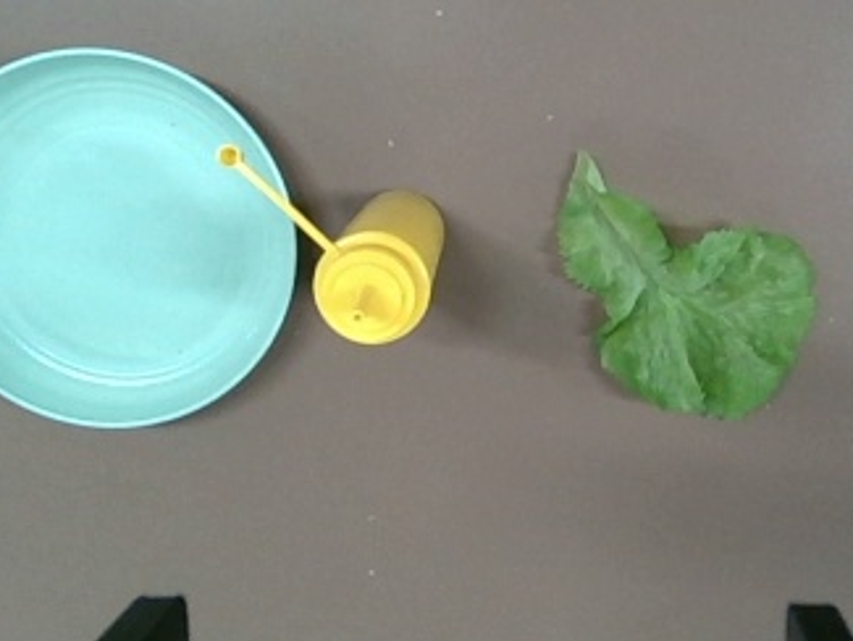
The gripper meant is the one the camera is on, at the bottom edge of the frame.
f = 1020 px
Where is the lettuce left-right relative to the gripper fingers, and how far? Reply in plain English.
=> 8.7 centimetres to the right to line up with the lettuce.
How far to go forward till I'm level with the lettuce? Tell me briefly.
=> 39.6 centimetres or so.
